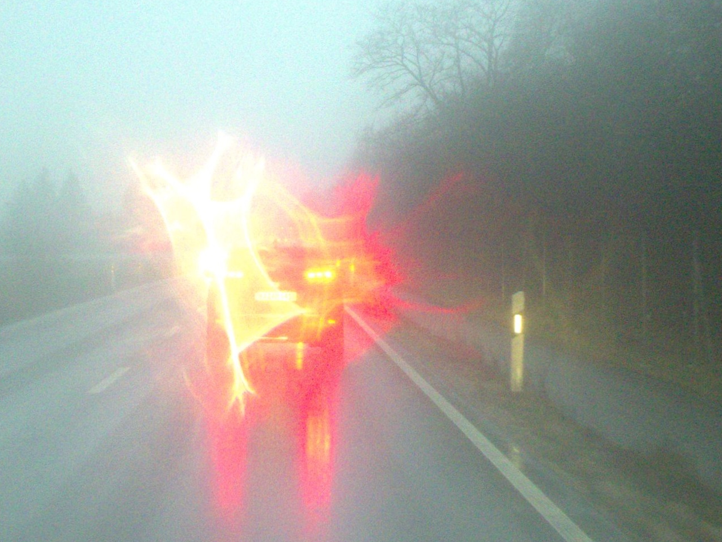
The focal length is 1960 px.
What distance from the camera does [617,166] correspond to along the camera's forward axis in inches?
2084

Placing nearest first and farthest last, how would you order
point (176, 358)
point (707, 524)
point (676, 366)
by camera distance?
point (707, 524)
point (176, 358)
point (676, 366)

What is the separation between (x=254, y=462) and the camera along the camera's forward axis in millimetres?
23735

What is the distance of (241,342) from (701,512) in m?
12.5

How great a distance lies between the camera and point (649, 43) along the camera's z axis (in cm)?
3130

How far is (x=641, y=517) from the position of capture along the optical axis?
38.9 ft

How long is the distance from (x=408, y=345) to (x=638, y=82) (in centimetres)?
942

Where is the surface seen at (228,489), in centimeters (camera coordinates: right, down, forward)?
(-160, 262, 2361)

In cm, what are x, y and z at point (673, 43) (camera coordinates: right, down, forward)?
(487, -352, 3065)

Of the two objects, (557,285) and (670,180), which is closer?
(557,285)

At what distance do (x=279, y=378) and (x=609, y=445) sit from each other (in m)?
8.25

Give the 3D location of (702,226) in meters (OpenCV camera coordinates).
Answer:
(6.19, -0.80, 35.58)

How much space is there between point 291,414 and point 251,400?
520 mm

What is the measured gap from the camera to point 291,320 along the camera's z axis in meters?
23.8

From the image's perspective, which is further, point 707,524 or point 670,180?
point 670,180

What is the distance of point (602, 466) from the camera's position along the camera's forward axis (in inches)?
529

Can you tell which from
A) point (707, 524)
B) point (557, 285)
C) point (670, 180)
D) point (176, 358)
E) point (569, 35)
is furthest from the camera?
point (569, 35)

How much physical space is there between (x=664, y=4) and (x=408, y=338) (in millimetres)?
10017

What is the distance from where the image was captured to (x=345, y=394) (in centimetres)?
2385

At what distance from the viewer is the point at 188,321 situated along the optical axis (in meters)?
23.7

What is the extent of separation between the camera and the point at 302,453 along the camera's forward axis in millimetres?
23808

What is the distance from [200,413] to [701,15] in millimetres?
10467

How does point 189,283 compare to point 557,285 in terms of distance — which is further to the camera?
point 189,283
